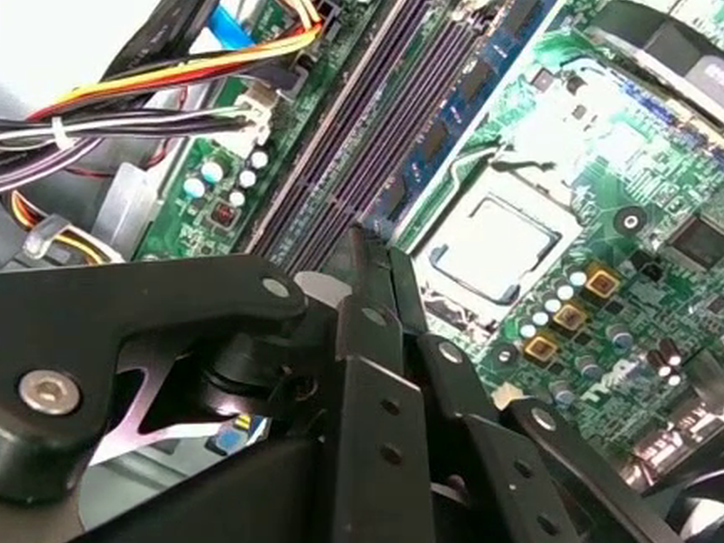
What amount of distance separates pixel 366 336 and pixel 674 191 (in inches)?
7.30

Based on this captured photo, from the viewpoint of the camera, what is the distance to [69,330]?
0.080 m

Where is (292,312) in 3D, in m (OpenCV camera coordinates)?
(-0.012, 0.007, 0.110)

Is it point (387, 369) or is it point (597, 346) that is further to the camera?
point (597, 346)

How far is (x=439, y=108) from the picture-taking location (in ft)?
0.781

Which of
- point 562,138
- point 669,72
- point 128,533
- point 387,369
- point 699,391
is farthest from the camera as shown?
point 699,391

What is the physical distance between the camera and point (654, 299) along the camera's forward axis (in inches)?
10.88

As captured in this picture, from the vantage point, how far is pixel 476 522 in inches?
3.51

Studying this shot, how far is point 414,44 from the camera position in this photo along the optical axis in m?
0.227

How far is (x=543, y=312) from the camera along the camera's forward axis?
0.903 feet

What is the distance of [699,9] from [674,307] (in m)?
0.114

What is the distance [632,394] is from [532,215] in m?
0.104

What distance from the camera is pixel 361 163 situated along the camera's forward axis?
0.810 ft

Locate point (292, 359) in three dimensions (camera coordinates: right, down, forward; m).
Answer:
(-0.012, 0.015, 0.112)

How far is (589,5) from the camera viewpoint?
0.225 metres

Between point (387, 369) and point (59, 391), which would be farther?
point (387, 369)

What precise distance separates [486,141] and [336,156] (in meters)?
0.055

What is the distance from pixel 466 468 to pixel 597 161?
18.1cm

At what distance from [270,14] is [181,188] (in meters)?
0.072

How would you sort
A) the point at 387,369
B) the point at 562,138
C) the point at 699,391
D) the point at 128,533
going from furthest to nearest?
the point at 699,391 → the point at 562,138 → the point at 387,369 → the point at 128,533

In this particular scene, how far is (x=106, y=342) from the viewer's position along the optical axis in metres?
0.082

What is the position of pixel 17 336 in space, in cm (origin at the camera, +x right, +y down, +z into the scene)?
(-4.1, 0.8, 7.5)

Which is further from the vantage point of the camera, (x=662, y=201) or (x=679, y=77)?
(x=662, y=201)
